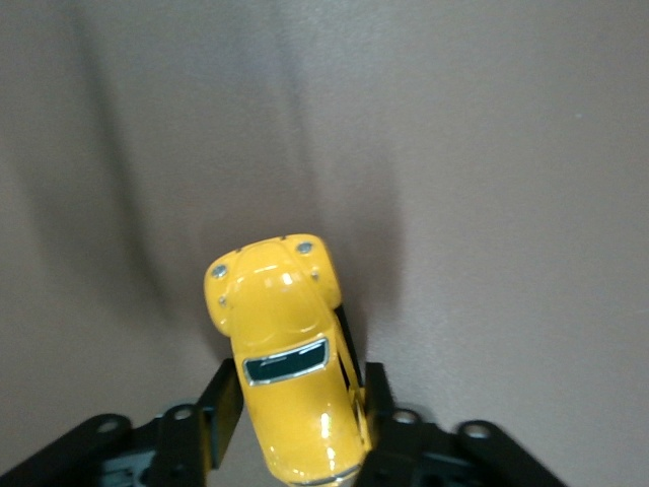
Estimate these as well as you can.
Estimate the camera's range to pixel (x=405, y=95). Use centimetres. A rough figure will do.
Depth: 14cm.
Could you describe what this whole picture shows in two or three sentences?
A shiny yellow toy car is between two black gripper fingers at the bottom of the view. Behind it is a plain greyish surface with soft, blurry shadows. Nothing else is in view.
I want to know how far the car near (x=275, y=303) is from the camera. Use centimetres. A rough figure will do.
13cm.
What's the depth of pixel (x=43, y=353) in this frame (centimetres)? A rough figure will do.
16cm from the camera.
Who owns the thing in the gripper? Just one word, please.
Unknown
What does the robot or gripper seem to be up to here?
It seems to be picking up or holding a yellow toy car.
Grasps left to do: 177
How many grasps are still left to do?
There are 177 grasps left to do.
